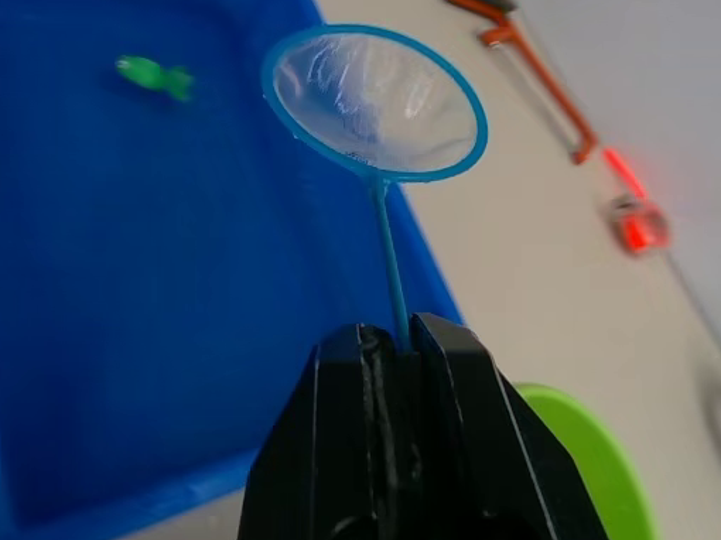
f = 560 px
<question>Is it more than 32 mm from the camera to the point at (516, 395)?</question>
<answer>yes</answer>
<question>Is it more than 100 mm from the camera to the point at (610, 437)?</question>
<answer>yes</answer>
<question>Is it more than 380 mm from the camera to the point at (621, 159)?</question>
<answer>yes</answer>
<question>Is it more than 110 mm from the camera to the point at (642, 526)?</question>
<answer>yes</answer>
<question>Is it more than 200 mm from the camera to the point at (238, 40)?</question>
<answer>yes</answer>
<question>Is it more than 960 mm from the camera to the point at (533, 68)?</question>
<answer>no</answer>
